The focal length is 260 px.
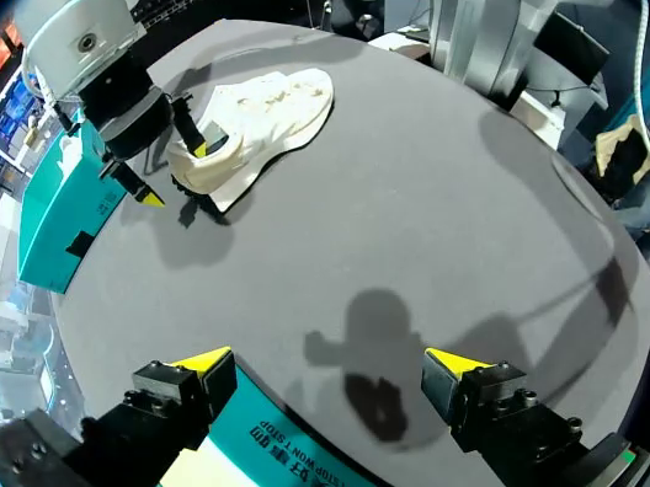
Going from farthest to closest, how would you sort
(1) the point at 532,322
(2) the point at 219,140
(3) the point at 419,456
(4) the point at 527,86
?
(4) the point at 527,86, (2) the point at 219,140, (1) the point at 532,322, (3) the point at 419,456

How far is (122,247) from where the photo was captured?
0.363 meters

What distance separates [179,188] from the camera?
316 millimetres

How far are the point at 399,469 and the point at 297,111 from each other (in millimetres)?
485

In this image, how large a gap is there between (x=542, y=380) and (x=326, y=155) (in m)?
0.440

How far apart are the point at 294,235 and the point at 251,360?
0.163m

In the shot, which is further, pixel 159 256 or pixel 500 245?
pixel 159 256

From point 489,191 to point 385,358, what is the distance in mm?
270

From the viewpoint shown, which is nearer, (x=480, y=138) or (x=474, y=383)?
(x=474, y=383)

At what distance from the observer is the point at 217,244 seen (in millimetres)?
336

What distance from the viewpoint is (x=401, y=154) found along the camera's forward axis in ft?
1.150

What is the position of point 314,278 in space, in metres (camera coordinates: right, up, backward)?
(-0.012, -0.041, -0.304)

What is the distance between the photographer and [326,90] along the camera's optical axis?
35.7cm

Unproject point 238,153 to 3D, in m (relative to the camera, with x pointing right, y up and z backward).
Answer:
(-0.109, 0.113, -0.300)

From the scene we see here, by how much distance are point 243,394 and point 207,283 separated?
5.87 inches

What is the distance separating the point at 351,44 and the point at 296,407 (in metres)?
0.701

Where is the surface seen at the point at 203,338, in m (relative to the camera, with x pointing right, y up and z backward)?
(-0.158, -0.119, -0.293)

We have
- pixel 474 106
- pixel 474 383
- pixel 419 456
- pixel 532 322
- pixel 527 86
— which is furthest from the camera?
pixel 527 86

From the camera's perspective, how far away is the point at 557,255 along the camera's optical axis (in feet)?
0.878

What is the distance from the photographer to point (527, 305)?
25.4 cm

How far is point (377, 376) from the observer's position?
0.838ft

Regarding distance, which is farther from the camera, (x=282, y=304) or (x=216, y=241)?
(x=216, y=241)

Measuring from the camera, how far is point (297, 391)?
10.23 inches
